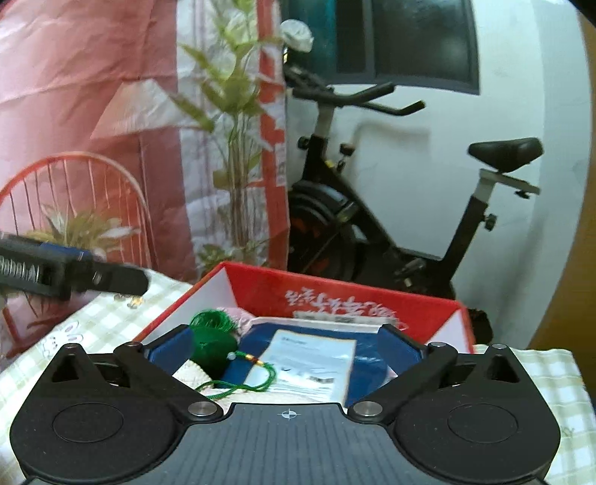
<question>How far back from the lens is the green tassel at pixel column 214, row 349? Roughly is fine.</question>
<answer>0.25 meters.</answer>
<question>How far back from the lens is the red box at pixel column 374, row 298? Roughly is fine.</question>
<answer>0.31 meters.</answer>
<question>How far back from the lens is pixel column 494, row 77? Roughly is fine.</question>
<answer>0.72 meters.</answer>
<question>How far back from the lens is pixel column 323, row 34? Roughly is fine.</question>
<answer>1.19 meters.</answer>
<question>How far back from the lens is pixel column 467, row 75? Roughly is fine.</question>
<answer>0.87 meters.</answer>
<question>How far back from the lens is pixel column 377, row 255? Roughly is fine.</question>
<answer>0.99 meters.</answer>
